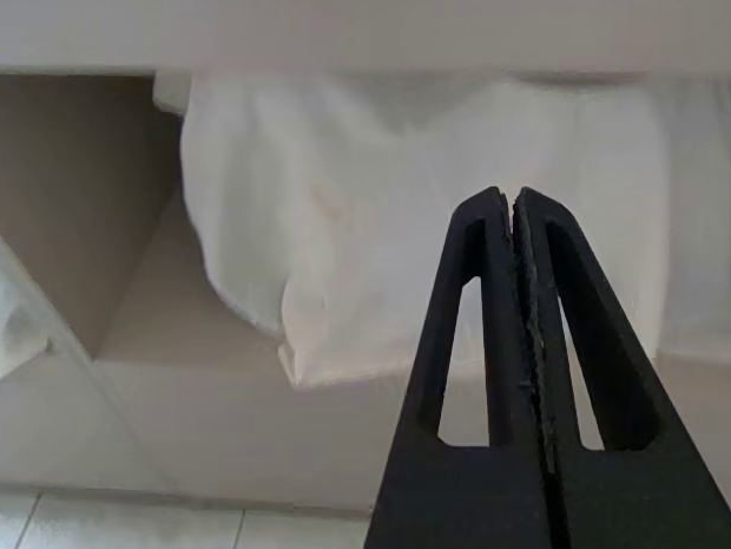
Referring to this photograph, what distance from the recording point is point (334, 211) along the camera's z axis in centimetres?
73.1

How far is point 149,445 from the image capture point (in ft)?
3.360

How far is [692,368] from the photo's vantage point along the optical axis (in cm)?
75.9

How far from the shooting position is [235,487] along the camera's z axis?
109.1cm

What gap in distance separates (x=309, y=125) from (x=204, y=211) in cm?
15.0

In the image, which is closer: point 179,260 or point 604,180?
point 604,180

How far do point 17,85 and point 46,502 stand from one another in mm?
726

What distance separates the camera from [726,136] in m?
0.640

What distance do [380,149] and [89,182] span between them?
0.354 metres

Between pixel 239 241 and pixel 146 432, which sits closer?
pixel 239 241

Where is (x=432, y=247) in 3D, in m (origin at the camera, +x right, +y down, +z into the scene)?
(0.062, -0.025, 0.694)

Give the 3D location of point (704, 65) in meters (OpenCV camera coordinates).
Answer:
(0.208, -0.128, 0.446)

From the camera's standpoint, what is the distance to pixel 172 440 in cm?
99.9

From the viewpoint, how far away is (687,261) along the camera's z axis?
0.704 metres

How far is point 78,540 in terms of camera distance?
3.849 feet

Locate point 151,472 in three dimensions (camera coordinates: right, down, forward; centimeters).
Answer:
(-29.1, 27.2, 109.5)

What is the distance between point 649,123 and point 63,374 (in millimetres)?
688

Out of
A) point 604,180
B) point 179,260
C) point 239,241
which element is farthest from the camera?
point 179,260

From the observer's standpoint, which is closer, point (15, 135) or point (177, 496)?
point (15, 135)

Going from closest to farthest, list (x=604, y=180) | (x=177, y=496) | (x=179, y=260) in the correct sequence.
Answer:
(x=604, y=180), (x=179, y=260), (x=177, y=496)

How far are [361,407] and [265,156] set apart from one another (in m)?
0.310

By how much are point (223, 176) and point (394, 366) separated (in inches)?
10.01

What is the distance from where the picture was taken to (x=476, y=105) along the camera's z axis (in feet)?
2.063
